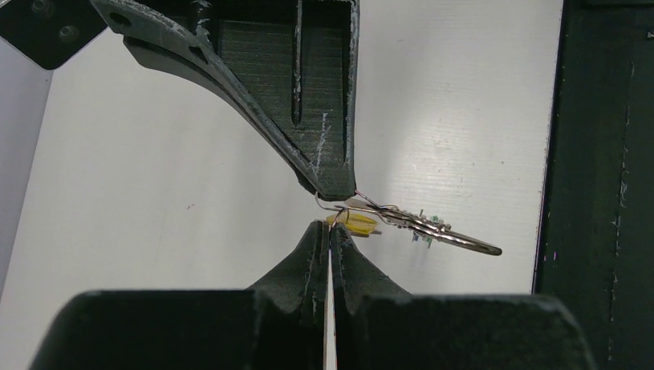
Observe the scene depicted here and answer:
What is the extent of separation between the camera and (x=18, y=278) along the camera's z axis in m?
0.53

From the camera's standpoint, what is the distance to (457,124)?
0.38 meters

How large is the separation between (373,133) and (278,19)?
0.897 feet

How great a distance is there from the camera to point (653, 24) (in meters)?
0.34

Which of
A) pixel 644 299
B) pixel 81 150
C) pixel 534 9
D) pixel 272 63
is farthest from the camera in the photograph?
pixel 81 150

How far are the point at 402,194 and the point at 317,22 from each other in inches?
10.74

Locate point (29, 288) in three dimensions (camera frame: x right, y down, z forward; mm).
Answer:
(-440, 153, 518)

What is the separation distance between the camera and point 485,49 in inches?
15.15

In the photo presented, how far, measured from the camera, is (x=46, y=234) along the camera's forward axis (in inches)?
20.50

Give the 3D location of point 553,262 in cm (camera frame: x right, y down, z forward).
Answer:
(22.9, 7.8, 34.4)

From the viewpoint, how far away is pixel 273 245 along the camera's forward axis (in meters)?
0.42

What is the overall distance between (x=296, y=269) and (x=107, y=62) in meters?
0.58

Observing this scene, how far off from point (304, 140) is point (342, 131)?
1.6 cm

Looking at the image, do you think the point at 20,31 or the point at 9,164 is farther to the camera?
the point at 9,164

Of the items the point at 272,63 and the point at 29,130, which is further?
the point at 29,130

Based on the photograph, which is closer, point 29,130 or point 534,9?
point 534,9

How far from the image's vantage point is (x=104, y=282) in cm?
48.4

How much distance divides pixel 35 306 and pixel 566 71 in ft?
2.48

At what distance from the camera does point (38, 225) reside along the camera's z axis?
0.53 metres

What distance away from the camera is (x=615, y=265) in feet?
1.08

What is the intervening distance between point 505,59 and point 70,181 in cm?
61.1

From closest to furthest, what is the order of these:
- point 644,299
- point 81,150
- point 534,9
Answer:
1. point 644,299
2. point 534,9
3. point 81,150

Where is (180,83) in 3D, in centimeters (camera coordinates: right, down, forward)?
(-20.4, -14.1, 48.9)
